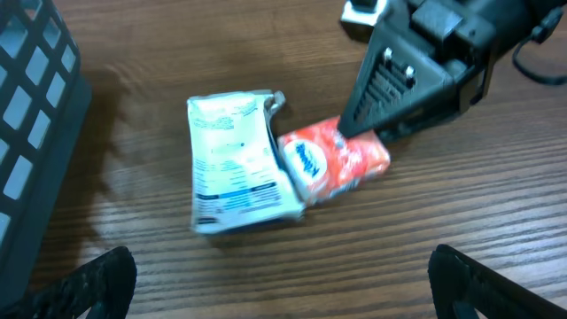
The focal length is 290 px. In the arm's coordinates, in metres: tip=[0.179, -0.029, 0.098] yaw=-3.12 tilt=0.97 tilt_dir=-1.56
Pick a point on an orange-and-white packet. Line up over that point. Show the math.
Orange-and-white packet: at (331, 162)
Going straight down, the gripper lands at: (280, 293)
Offset right in the image ≈ 0.037 m
Offset up in the image ≈ 0.087 m
Image right, in the arm's axes = (cos(yaw), sin(yaw)) = (cos(-3.12), sin(-3.12)) = (-1.000, -0.022)
Image up, in the arm's axes = (-sin(yaw), cos(yaw)) = (0.022, -1.000)
Move = offset right × image right + offset up × image up = 0.037 × (-1.000, -0.022) + 0.087 × (0.022, -1.000) = (-0.035, -0.088) m
New position = tip + move = (0.179, -0.029) + (-0.035, -0.088) = (0.144, -0.117) m
Distance to move = √((-0.035)² + (-0.088)²) = 0.095 m
Lined up before moving (within 0.02 m)? 0.095 ≥ 0.02, so no
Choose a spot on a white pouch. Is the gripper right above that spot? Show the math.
White pouch: at (244, 196)
Going straight down, the gripper lands at: (280, 293)
Offset right in the image ≈ -0.026 m
Offset up in the image ≈ 0.061 m
Image right, in the arm's axes = (cos(yaw), sin(yaw)) = (cos(-3.12), sin(-3.12)) = (-1.000, -0.022)
Image up, in the arm's axes = (-sin(yaw), cos(yaw)) = (0.022, -1.000)
Move = offset right × image right + offset up × image up = -0.026 × (-1.000, -0.022) + 0.061 × (0.022, -1.000) = (0.027, -0.060) m
New position = tip + move = (0.179, -0.029) + (0.027, -0.060) = (0.206, -0.089) m
Distance to move = √(0.027² + (-0.060)²) = 0.066 m
Lined up (within 0.02 m)? 0.066 ≥ 0.02, so no
